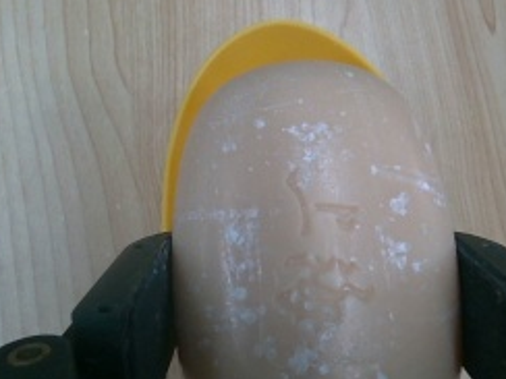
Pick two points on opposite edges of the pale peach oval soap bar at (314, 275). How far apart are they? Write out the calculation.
Real span ≈ 4.9 cm
Edges: (174, 279), (454, 272)
Span in pixels = sqrt((454 - 174)^2 + (279 - 272)^2) = 280 px
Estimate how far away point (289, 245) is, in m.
0.069
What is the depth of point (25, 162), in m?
0.171
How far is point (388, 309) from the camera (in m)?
0.069
